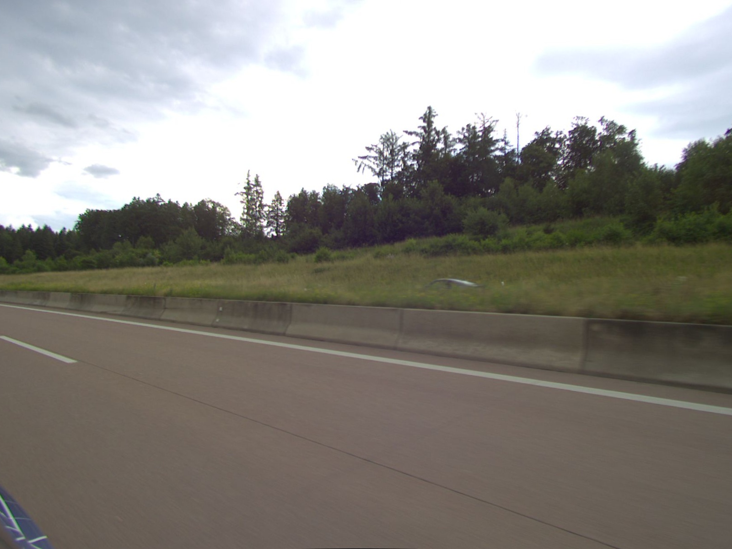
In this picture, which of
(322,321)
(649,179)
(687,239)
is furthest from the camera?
(649,179)

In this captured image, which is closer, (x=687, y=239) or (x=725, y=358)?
(x=725, y=358)

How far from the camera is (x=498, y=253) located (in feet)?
141

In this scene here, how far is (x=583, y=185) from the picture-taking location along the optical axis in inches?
2260

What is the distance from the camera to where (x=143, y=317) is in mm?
16947

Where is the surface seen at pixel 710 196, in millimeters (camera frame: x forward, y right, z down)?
(37917, 28410, -6281)

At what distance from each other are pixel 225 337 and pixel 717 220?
113 feet

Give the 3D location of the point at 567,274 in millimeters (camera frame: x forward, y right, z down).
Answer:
(32071, 14060, 11)

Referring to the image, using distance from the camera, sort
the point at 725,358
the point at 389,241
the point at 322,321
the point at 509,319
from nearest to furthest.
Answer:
the point at 725,358, the point at 509,319, the point at 322,321, the point at 389,241

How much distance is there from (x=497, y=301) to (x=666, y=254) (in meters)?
28.7

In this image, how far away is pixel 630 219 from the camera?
44314 mm

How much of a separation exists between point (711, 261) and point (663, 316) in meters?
27.6

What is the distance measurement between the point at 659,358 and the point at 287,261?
5575 cm

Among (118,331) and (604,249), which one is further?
(604,249)

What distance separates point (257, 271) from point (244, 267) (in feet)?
16.7

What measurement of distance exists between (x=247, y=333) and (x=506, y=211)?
5257cm

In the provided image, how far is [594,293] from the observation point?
7.99 m

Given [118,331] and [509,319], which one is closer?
[509,319]

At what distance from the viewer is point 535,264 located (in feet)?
117

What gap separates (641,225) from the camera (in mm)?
42496

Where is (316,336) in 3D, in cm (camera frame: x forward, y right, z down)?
(1066, -116, 142)

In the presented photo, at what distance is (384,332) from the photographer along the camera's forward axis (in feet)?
31.0

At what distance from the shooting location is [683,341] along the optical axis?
20.0ft
